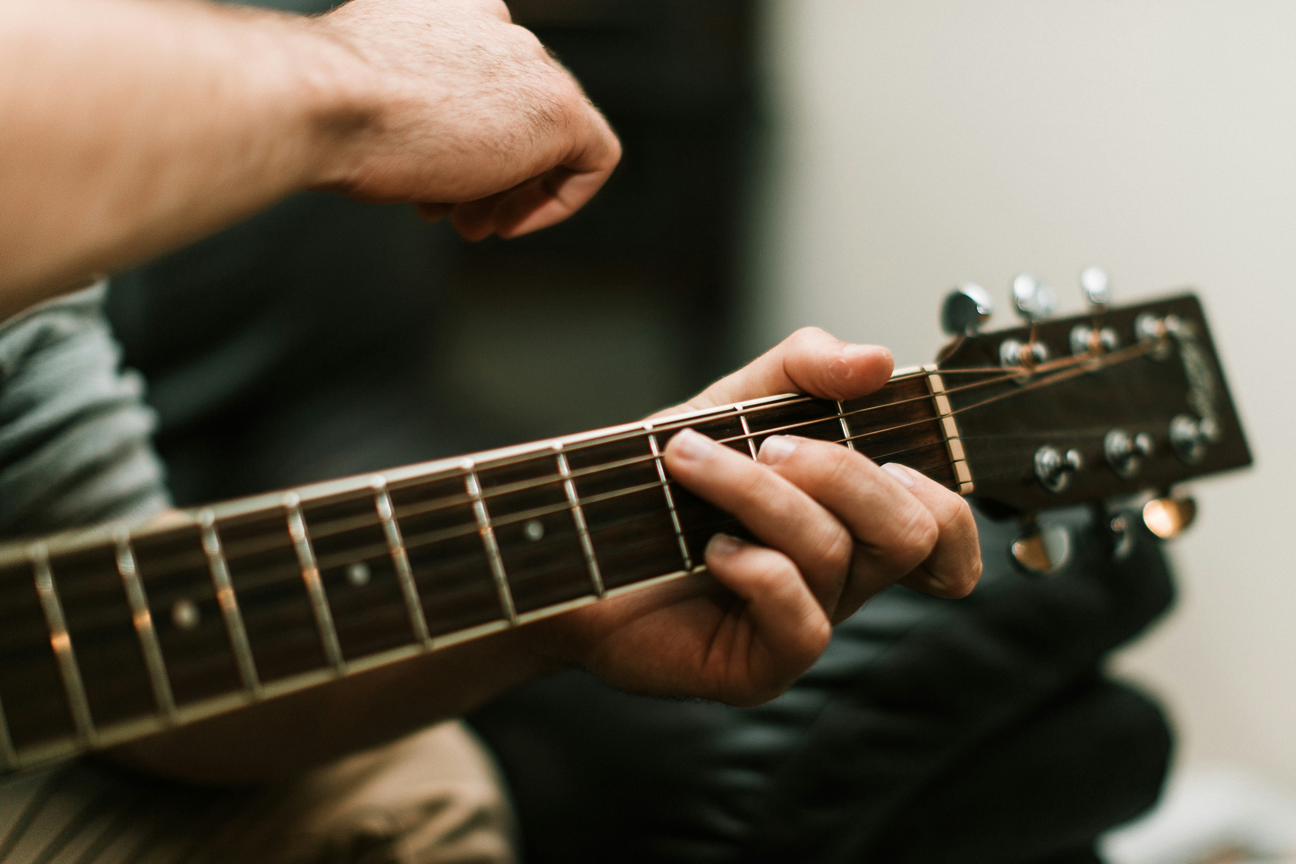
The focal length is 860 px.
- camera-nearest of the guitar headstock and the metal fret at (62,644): metal fret
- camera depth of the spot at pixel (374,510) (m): 0.238
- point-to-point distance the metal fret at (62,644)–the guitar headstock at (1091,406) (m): 0.340
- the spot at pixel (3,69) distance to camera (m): 0.200
